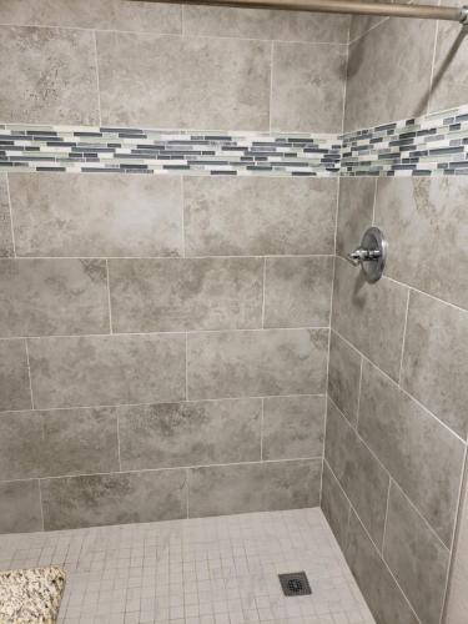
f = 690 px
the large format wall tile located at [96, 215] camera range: 2.45 metres
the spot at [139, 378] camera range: 2.64 metres
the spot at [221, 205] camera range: 2.52 metres
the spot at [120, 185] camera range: 2.44 metres
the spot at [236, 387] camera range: 2.71 metres
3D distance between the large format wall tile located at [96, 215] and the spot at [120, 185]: 0.14 metres
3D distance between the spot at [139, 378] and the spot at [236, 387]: 0.38 metres
